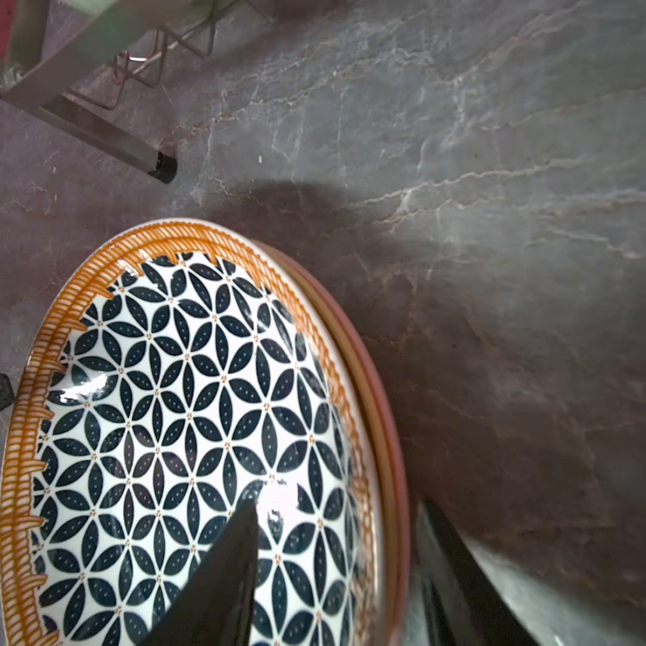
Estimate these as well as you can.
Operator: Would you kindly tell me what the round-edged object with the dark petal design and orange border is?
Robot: It is a glossy decorated plate.
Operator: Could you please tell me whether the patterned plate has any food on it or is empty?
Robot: The patterned plate is empty.
Operator: How far in front of the end effector tip, along its axis, is the pink plate at column 398, row 464?
Robot: Close to 14 mm.
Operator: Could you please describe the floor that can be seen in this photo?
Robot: It is a dark grey floor with pale, marble-like veins.
